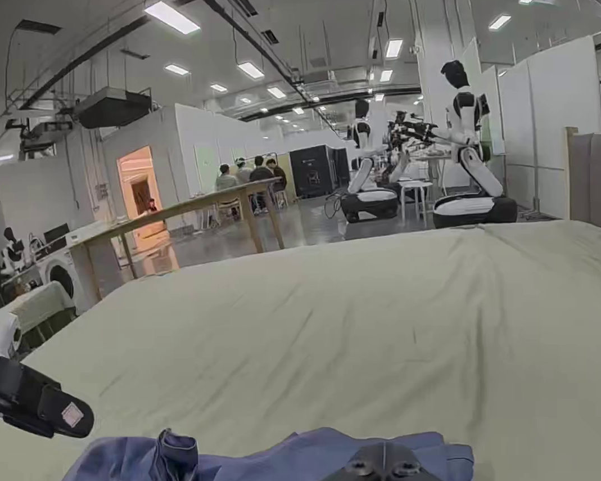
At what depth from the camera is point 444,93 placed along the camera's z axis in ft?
16.856

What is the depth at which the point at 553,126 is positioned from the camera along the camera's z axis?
2.272 m

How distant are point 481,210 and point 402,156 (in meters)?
2.793

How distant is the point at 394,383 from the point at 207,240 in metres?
6.014

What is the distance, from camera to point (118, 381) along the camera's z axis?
52.1 centimetres

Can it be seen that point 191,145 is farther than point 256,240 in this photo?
Yes

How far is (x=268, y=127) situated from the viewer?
827.8cm

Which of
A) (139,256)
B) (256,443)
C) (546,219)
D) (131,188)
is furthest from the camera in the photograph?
(131,188)

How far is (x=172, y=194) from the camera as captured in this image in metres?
7.222

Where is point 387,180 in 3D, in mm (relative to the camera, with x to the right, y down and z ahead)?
(1347, -986, 4983)

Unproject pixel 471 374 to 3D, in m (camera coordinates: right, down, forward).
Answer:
(0.201, 0.157, 0.317)

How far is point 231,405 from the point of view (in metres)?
0.379

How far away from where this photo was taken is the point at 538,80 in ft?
7.735

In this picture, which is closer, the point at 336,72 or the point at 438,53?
the point at 438,53

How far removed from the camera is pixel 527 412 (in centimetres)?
23.2

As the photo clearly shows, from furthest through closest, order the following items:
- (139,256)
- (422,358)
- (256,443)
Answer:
(139,256), (422,358), (256,443)

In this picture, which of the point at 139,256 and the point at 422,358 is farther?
the point at 139,256

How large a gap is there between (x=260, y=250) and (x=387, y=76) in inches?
288.88

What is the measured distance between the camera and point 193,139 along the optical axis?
24.353ft

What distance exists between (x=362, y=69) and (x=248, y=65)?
2938mm

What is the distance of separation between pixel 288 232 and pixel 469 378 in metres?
4.414

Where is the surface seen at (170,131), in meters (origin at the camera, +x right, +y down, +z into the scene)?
(-3.026, -2.538, 6.896)

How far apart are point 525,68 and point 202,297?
142.56 inches
